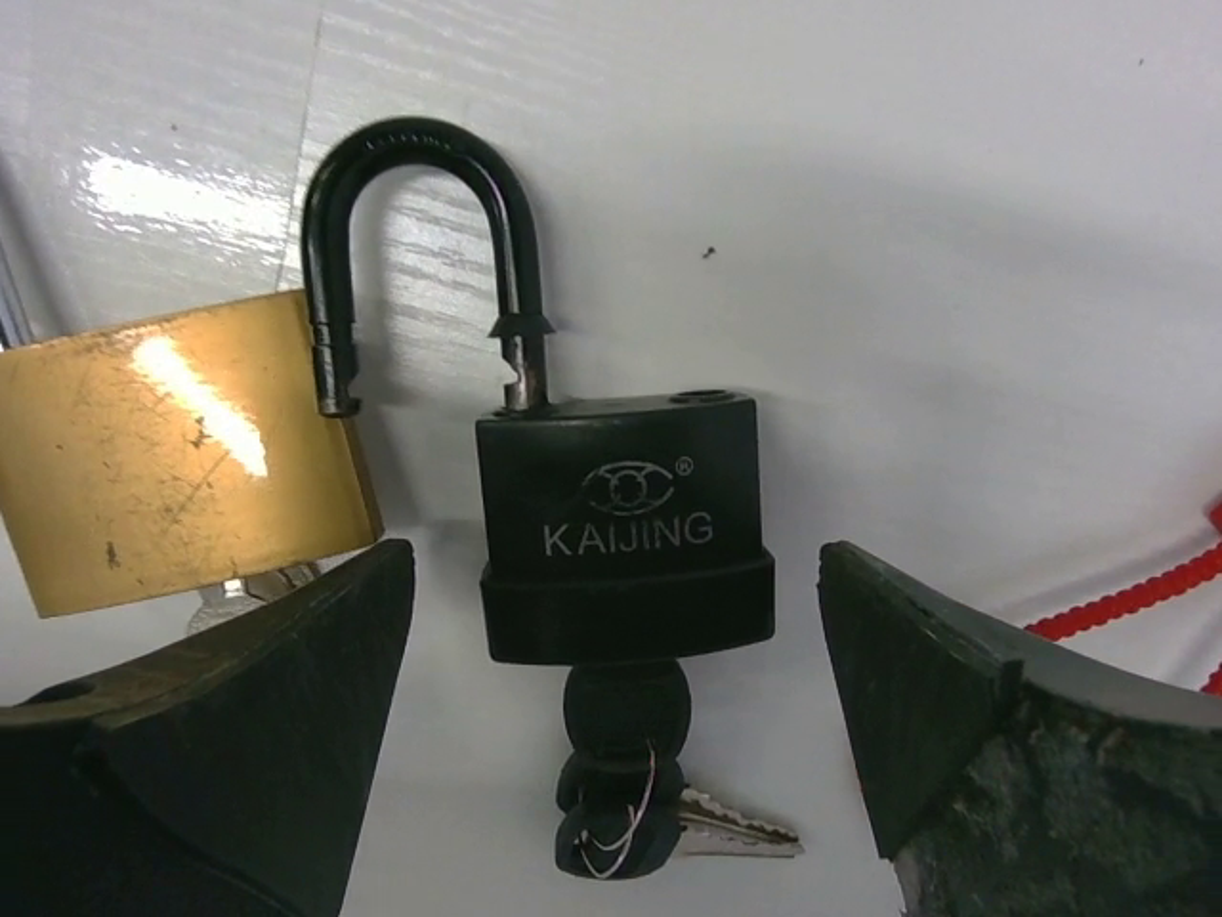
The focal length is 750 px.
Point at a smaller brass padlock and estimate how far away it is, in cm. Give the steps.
Location: (172, 459)
Edge pixels: (149, 319), (204, 584)
Apparent size = √((204 − 149)² + (584 − 319)²) = 271 px
Real size ≈ 4.9 cm
Depth = focal length × real size ÷ apparent size = 750 × 4.9 ÷ 271 = 13.6 cm
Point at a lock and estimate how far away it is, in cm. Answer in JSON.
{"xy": [631, 554], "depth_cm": 13.8}
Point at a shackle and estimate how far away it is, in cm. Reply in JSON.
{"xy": [379, 148], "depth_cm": 12.9}
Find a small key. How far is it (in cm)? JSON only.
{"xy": [604, 841], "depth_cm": 16.4}
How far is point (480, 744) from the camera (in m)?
0.18
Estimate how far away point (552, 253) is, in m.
0.15
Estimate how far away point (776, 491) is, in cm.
16.5
